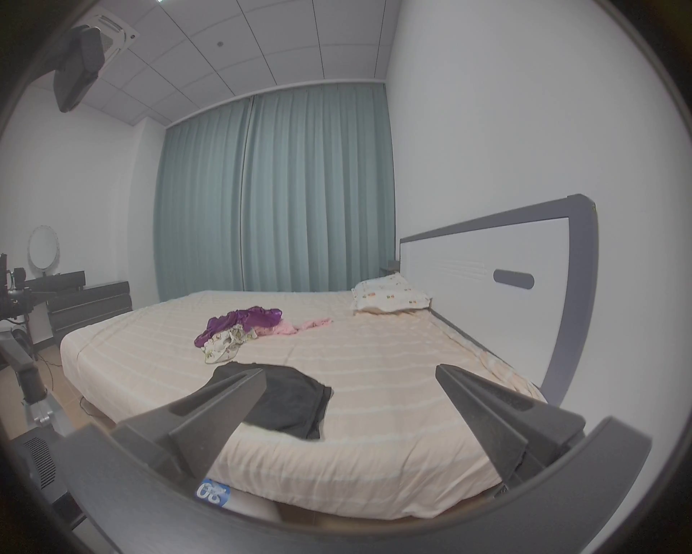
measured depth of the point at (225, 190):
1.9 m
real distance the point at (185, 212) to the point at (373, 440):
2.9 m
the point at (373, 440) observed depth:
0.3 m
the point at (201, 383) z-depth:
0.4 m
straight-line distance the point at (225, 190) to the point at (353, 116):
1.7 m
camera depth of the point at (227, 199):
1.9 m
